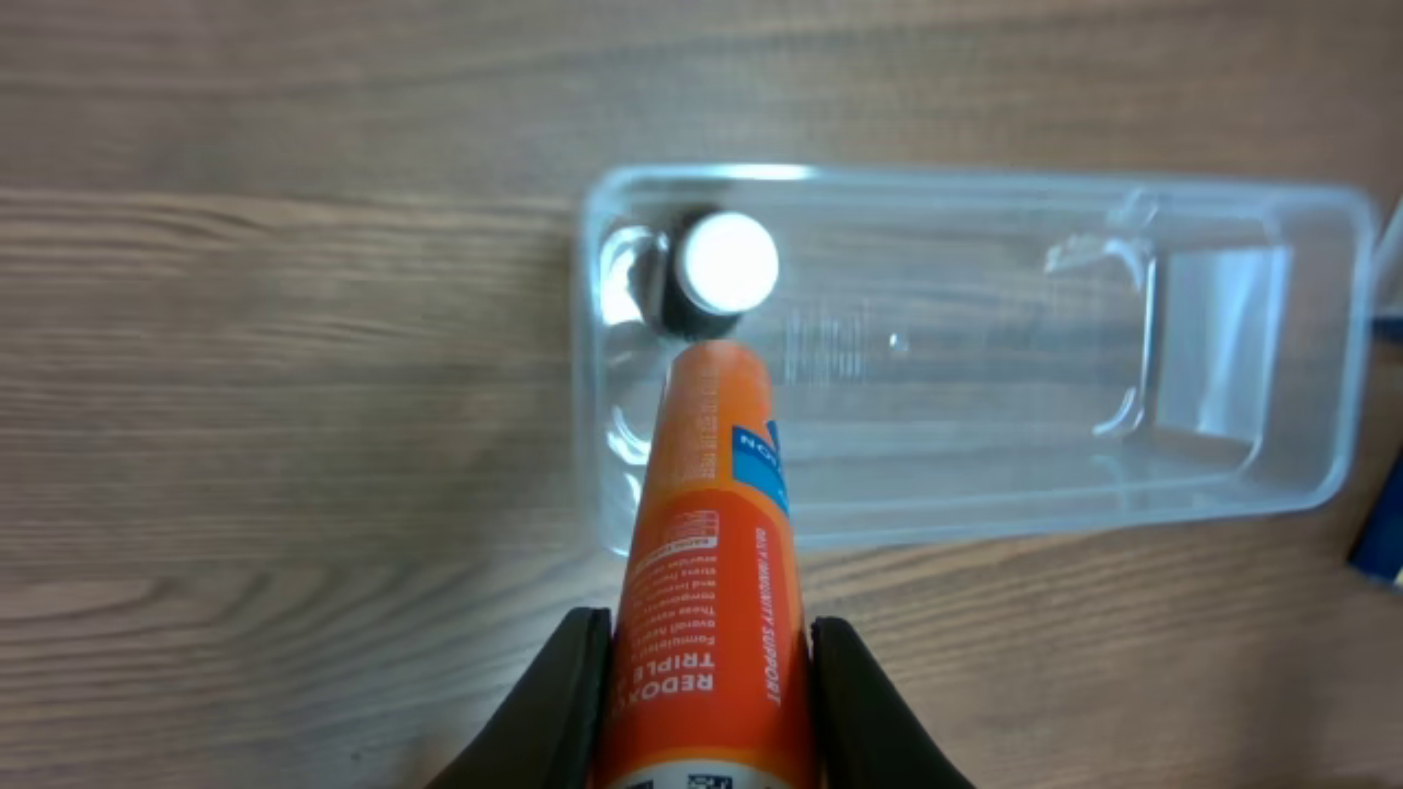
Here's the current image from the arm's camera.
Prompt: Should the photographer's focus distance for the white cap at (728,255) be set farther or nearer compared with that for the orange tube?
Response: Farther

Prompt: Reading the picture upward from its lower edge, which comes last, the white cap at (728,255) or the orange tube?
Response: The white cap

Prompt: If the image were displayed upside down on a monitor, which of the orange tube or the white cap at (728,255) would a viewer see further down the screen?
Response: The white cap

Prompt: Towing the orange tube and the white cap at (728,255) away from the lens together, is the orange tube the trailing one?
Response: Yes

